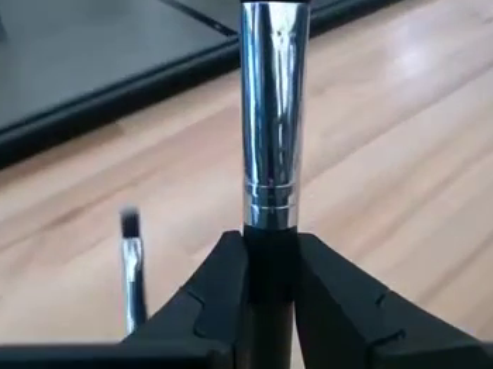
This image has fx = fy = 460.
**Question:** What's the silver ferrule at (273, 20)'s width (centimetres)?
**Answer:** About 1.1 centimeters

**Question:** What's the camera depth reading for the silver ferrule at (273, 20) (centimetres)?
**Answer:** About 8.1 centimeters

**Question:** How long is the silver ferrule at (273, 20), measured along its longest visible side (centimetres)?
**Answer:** About 4.3 centimeters

